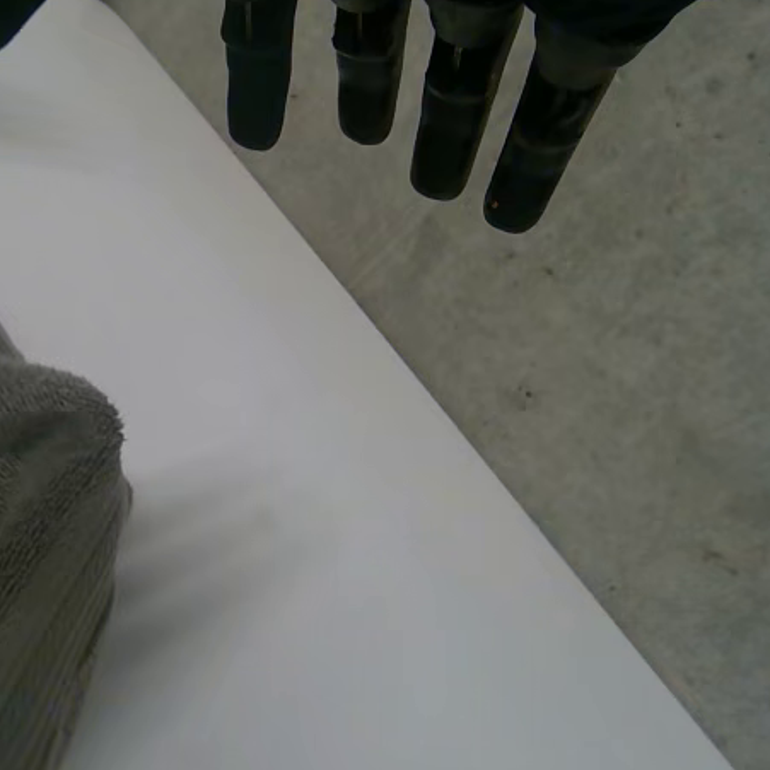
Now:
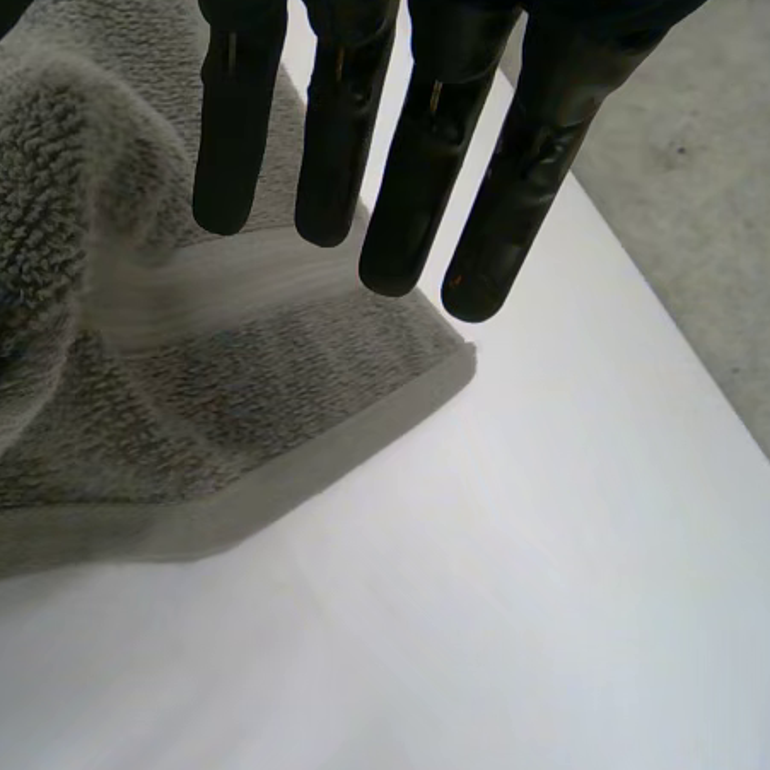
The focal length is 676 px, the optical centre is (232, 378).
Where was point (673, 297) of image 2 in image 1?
[547, 521]
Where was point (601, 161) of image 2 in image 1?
[467, 401]
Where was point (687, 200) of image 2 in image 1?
[541, 436]
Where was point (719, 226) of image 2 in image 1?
[571, 458]
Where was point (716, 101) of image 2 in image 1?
[547, 355]
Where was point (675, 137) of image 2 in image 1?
[521, 383]
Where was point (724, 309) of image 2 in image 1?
[591, 532]
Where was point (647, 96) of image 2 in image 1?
[494, 349]
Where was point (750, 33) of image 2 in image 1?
[560, 304]
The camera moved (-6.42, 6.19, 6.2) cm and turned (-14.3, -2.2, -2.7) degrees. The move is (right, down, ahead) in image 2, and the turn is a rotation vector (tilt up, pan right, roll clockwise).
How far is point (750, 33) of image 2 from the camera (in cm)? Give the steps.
Match in image 1: (560, 304)
Lens distortion: small
With the camera's turn undone = (560, 304) rotated by (14.3, 2.2, 2.7) degrees = (621, 139)
Parallax in x = 621 - 750 = -129 px
Pixels from centre = 621 - 232 = 389 px
Depth = (focal length * move right - pixels from centre * move ahead) / parallax = (676 * (-6.42) - 389 * 6.2) / (-129) = (-4339.92 - 2411.8) / (-129) = -6751.72 / (-129) = 52.3 cm
